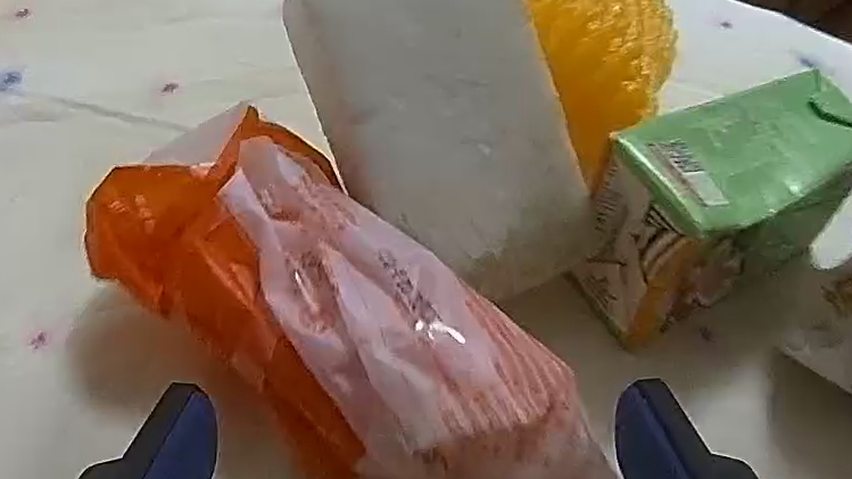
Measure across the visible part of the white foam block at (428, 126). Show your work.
True size ~ 5.0 cm
Endpoints: (334, 158), (552, 86)
Apparent size = sqrt((552 - 334)**2 + (158 - 86)**2) = 230 px
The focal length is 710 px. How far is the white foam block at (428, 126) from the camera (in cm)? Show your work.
Depth = focal length * true size / apparent size = 710 * 5.0 / 230 = 15.4 cm
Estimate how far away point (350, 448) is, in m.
0.117
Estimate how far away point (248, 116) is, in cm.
14.6
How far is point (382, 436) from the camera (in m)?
0.112
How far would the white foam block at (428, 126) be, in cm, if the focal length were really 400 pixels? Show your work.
Depth = focal length * true size / apparent size = 400 * 5.0 / 230 = 8.7 cm
